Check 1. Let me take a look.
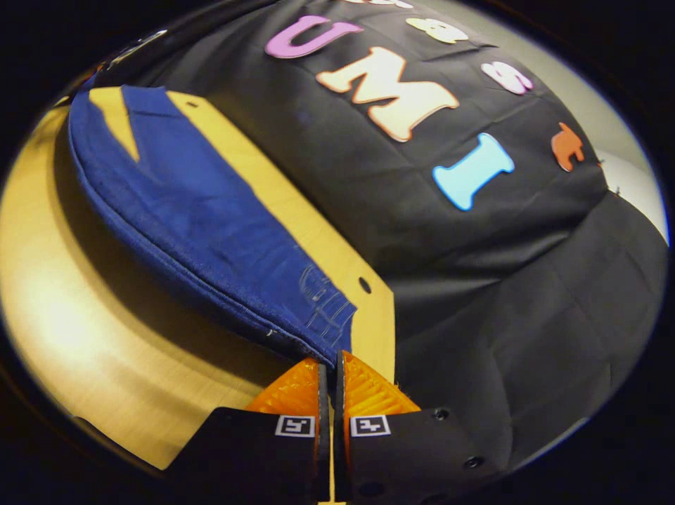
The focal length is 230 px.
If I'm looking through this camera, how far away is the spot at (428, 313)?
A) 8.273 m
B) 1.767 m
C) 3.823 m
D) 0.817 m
D
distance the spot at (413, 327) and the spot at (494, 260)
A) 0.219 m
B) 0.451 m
B
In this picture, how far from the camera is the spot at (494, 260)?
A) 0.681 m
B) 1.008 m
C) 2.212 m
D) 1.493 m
A
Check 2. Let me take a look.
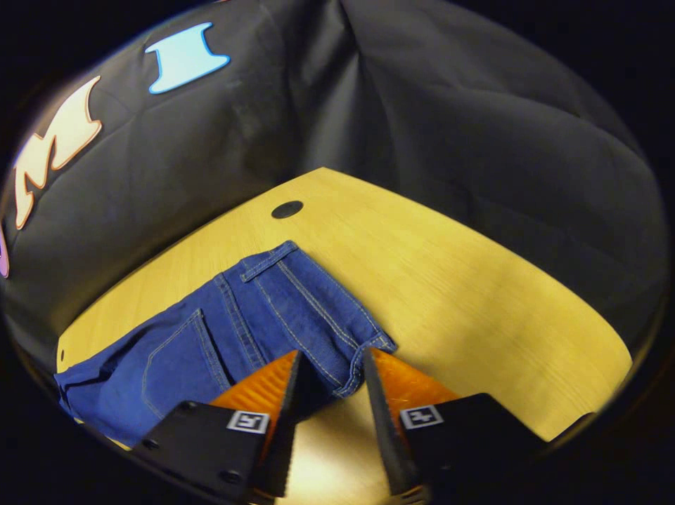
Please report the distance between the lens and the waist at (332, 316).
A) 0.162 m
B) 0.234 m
A
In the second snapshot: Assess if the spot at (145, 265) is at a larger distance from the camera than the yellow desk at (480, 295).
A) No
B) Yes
B
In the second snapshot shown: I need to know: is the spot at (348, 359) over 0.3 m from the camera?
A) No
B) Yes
A
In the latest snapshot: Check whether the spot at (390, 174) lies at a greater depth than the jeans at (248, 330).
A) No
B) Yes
B
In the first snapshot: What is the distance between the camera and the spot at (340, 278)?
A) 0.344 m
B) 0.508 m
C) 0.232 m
B
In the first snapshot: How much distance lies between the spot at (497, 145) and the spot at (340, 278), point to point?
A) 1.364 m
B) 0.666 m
B
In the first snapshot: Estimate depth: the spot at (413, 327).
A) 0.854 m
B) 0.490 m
A
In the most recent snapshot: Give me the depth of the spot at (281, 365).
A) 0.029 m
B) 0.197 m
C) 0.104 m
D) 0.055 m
C
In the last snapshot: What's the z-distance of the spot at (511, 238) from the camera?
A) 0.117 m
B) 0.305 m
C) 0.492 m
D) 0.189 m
C
